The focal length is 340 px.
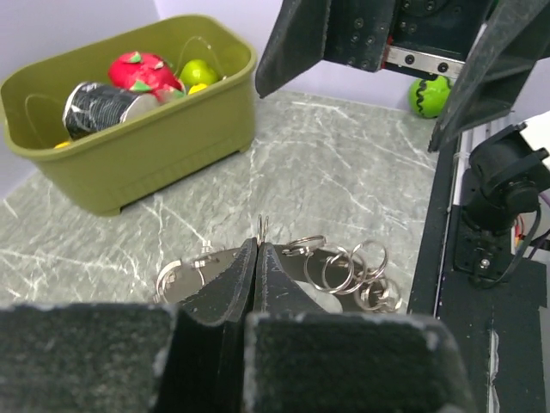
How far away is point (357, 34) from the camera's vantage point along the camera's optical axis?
0.207m

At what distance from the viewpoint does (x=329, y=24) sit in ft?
0.698

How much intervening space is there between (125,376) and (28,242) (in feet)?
2.118

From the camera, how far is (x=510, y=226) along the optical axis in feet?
1.529

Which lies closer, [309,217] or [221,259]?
[221,259]

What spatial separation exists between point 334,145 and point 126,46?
1.416 ft

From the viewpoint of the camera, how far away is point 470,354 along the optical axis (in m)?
0.392

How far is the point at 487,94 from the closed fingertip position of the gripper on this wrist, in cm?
14.2

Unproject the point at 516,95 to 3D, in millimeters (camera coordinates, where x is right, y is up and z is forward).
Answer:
(126, 59, 173)

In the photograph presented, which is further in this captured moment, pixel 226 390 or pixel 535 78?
pixel 535 78

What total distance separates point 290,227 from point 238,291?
438mm

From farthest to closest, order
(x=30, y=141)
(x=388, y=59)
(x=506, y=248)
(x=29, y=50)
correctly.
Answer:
1. (x=29, y=50)
2. (x=30, y=141)
3. (x=506, y=248)
4. (x=388, y=59)

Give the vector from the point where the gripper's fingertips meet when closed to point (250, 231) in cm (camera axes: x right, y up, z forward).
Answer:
(-3.1, -1.7, 37.8)

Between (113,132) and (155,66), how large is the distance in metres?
0.176

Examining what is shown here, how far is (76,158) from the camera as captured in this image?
0.441 meters

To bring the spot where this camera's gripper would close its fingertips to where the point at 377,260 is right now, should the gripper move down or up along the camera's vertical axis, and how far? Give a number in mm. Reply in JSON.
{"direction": "down", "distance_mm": 56}

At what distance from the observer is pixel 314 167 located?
602 mm

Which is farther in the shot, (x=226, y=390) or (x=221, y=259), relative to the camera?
(x=221, y=259)

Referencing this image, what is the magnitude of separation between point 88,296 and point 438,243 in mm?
516

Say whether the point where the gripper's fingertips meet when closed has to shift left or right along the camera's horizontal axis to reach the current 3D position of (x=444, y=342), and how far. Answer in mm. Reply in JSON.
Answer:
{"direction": "right", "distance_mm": 22}

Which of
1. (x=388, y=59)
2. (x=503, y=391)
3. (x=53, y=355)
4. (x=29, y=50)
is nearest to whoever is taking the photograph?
(x=53, y=355)

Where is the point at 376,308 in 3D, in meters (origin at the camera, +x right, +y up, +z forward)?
(0.134, -0.130, 0.437)

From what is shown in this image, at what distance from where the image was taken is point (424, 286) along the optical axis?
1.488 ft

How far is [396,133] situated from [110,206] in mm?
528

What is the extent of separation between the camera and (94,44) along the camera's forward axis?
23.40 inches

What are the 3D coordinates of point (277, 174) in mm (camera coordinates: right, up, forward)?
(6, 61, 598)

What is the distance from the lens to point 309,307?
0.257ft
